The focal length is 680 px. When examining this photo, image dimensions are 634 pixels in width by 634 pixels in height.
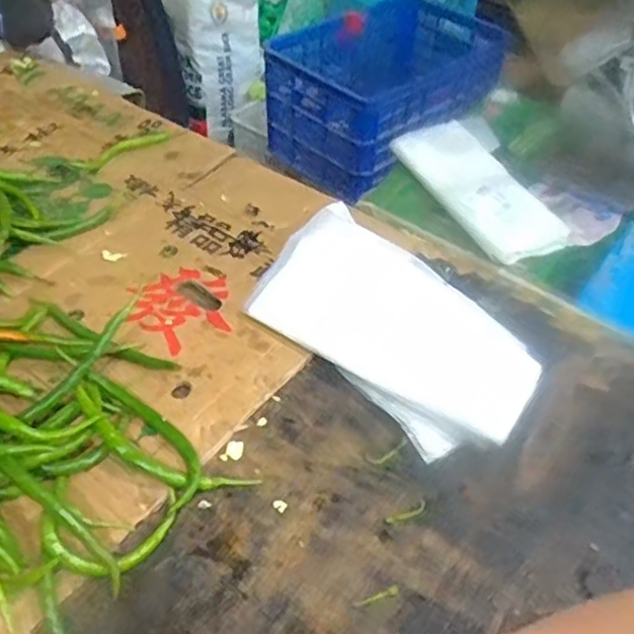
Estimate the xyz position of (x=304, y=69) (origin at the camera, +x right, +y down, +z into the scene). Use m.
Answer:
(-0.032, -0.623, 1.703)

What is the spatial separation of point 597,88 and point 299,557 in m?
0.72

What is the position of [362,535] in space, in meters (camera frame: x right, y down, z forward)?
(0.041, 0.197, 0.612)

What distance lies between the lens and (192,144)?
1.00 meters

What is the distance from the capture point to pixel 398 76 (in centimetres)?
200.5

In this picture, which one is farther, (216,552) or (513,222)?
(513,222)

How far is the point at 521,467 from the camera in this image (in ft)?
2.17

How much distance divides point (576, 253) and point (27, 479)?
66.8cm

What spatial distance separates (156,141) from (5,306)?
344mm

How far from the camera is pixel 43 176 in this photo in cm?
94.4

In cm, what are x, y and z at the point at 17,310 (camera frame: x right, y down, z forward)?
(-34.7, -0.8, 78.4)

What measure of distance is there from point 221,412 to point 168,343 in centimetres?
11.1

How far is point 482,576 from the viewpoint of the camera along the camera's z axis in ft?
1.93

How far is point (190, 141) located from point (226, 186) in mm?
105

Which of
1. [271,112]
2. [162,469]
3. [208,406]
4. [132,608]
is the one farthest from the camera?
[271,112]

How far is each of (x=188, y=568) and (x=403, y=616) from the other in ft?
0.61

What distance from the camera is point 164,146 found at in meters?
0.99

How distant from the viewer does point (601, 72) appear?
0.89 m

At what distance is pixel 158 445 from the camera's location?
65.5 cm

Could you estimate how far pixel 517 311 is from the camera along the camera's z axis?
80.6 centimetres

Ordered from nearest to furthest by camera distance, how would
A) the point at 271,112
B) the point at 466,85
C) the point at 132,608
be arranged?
the point at 132,608, the point at 271,112, the point at 466,85

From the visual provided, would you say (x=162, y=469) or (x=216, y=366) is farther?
(x=216, y=366)

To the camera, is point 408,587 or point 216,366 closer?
point 408,587
